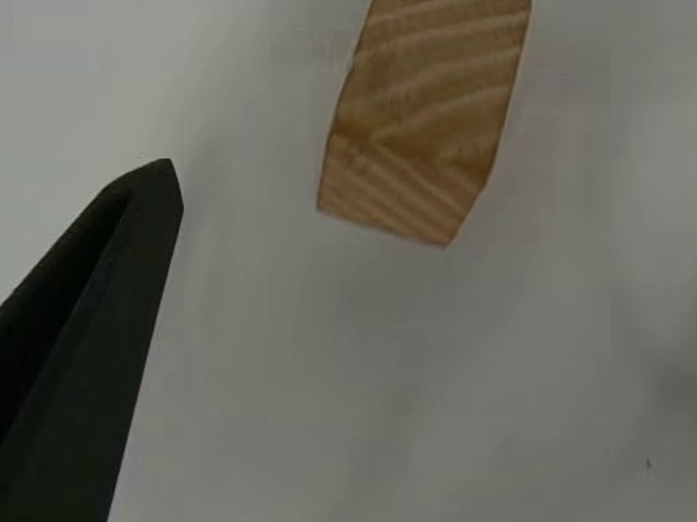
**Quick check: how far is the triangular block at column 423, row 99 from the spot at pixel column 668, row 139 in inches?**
1.9 inches.

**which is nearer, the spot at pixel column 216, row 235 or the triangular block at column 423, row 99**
The triangular block at column 423, row 99.

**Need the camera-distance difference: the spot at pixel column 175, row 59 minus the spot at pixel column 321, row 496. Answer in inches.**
-1.4 inches.

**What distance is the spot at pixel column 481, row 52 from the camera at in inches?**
5.3 inches.

